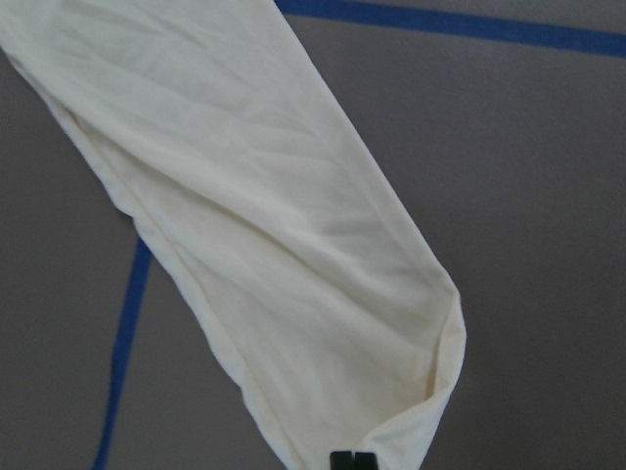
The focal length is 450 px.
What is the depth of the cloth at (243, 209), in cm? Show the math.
Physical span ≈ 12.2 cm
Endpoints: (162, 264), (356, 134)
Span in pixels = sqrt((356 - 162)^2 + (264 - 134)^2) = 234 px
Distance from the camera = focal length * physical span / span in pixels = 450 * 12.2 / 234 = 23.5 cm
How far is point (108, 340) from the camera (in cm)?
25.5
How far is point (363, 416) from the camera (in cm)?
21.4
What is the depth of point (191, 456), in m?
0.240
